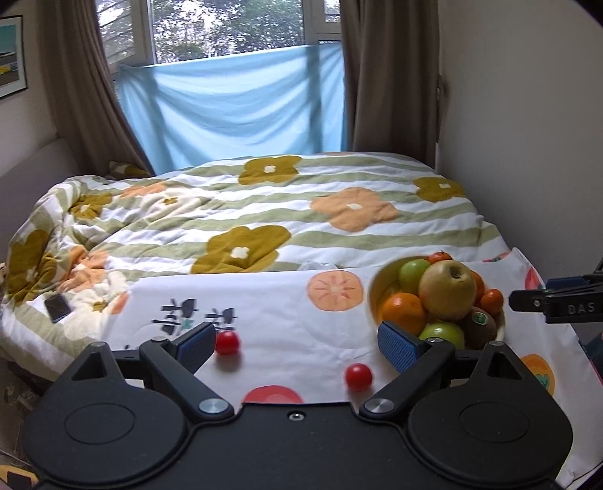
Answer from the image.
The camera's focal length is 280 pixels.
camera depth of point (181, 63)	47 inches
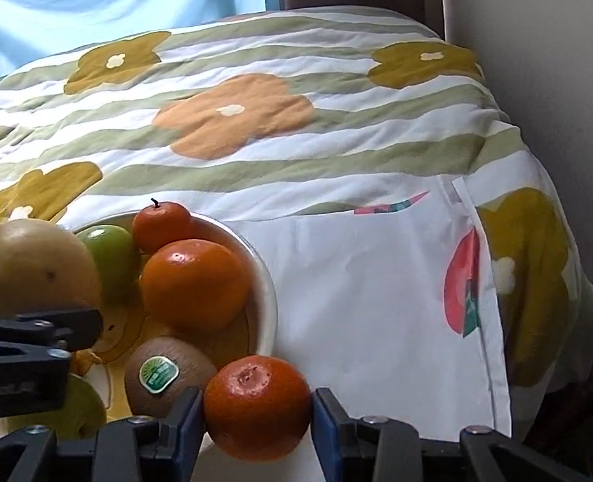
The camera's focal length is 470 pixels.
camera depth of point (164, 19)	56 inches
